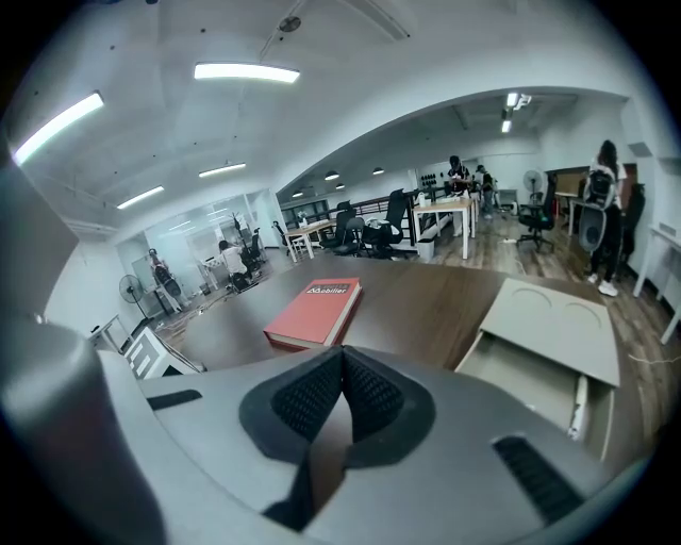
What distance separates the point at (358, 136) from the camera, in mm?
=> 2241 millimetres
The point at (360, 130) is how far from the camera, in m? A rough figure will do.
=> 2.15 metres
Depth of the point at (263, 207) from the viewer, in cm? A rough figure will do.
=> 485 centimetres
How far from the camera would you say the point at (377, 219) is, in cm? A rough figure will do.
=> 234 centimetres
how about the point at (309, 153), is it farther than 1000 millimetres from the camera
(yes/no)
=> Yes
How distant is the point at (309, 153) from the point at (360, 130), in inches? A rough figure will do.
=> 59 inches
